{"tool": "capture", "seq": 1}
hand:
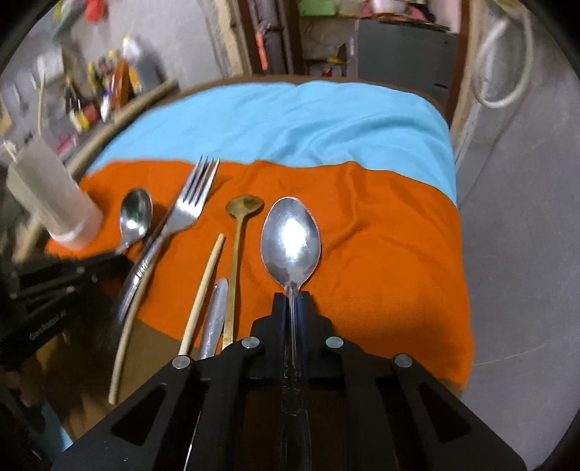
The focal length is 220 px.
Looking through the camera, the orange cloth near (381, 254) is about 0.130 meters away.
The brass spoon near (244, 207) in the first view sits 0.163 meters from the camera.
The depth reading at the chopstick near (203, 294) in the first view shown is 0.125 meters.
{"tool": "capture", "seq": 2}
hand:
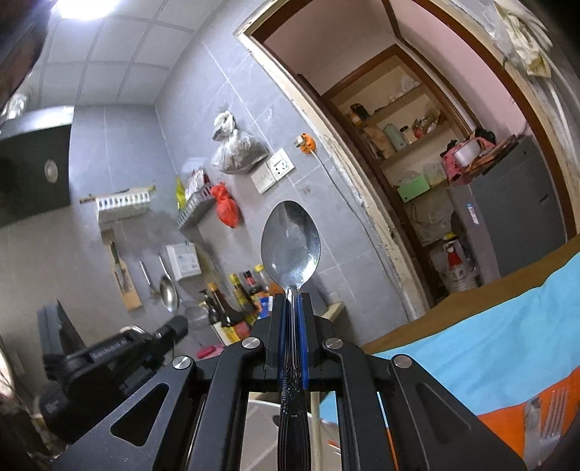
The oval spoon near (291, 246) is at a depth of 0.139 meters.
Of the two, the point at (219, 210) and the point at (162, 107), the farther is the point at (162, 107).
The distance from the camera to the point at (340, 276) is 0.705 meters.
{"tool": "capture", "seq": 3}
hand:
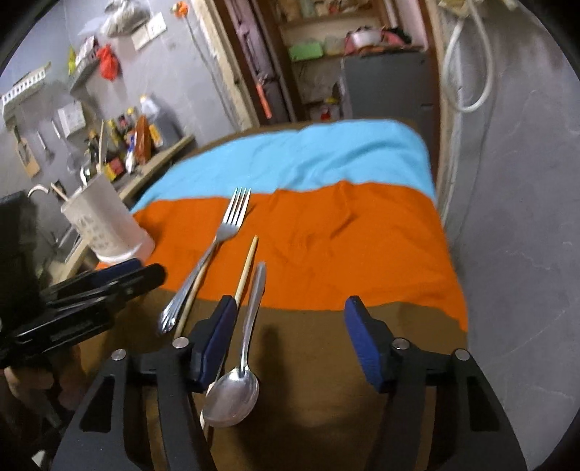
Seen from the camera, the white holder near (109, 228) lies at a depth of 0.212 meters.
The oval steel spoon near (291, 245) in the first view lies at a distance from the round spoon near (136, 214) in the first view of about 0.131 meters.
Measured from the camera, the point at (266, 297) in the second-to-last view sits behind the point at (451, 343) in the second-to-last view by 0.607 meters.
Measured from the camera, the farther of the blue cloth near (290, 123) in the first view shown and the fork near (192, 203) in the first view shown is the blue cloth.
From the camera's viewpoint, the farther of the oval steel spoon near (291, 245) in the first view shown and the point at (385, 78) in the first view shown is the point at (385, 78) in the first view shown.
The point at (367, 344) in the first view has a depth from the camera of 0.103 meters.
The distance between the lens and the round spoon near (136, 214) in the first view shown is 0.153 meters.
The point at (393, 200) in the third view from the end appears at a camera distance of 0.149 meters.
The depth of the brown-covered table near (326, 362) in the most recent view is 0.121 meters.
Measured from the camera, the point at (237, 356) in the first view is 0.071 meters away.
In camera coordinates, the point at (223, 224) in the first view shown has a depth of 0.158 meters.
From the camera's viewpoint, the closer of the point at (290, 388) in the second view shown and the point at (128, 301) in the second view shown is the point at (290, 388) in the second view shown.
